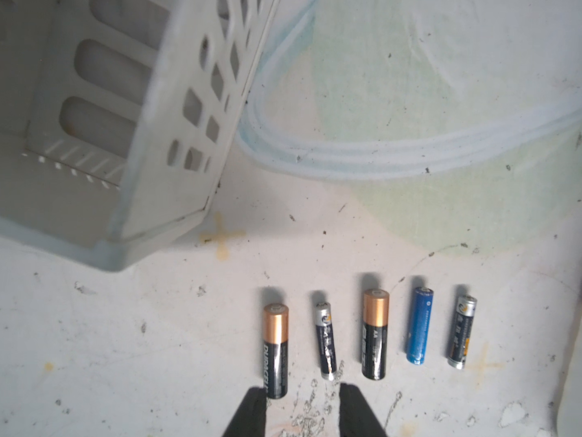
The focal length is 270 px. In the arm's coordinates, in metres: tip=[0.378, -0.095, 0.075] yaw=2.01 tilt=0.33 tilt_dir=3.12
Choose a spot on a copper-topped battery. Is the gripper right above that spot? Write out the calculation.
Copper-topped battery: pixel (374, 296)
Spot straight below the gripper: (289, 310)
Gap right in the image: about 0.046 m
Gap up in the image: about 0.005 m
Image right, in the arm's axes = (cos(yaw), sin(yaw)) = (cos(2.01), sin(2.01)) = (-0.425, 0.905)
Image up, in the arm's axes = (-sin(yaw), cos(yaw)) = (-0.905, -0.425)
Move = gap right * image right + gap up * image up = 0.046 * (-0.425, 0.905) + 0.005 * (-0.905, -0.425) = (-0.024, 0.040) m
New position = tip + move = (0.378, -0.095) + (-0.024, 0.040) = (0.354, -0.055) m
Distance to move = sqrt((-0.024)^2 + 0.040^2) = 0.047 m
Lined up (within 0.02 m)? 0.047 >= 0.02, so no
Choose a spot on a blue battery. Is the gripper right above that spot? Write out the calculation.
Blue battery: pixel (423, 294)
Spot straight below the gripper: (289, 310)
Gap right in the image: about 0.077 m
Gap up in the image: about 0.004 m
Image right, in the arm's axes = (cos(yaw), sin(yaw)) = (cos(2.01), sin(2.01)) = (-0.425, 0.905)
Image up, in the arm's axes = (-sin(yaw), cos(yaw)) = (-0.905, -0.425)
Move = gap right * image right + gap up * image up = 0.077 * (-0.425, 0.905) + 0.004 * (-0.905, -0.425) = (-0.036, 0.068) m
New position = tip + move = (0.378, -0.095) + (-0.036, 0.068) = (0.342, -0.027) m
Distance to move = sqrt((-0.036)^2 + 0.068^2) = 0.077 m
Lined up (within 0.02 m)? 0.077 >= 0.02, so no
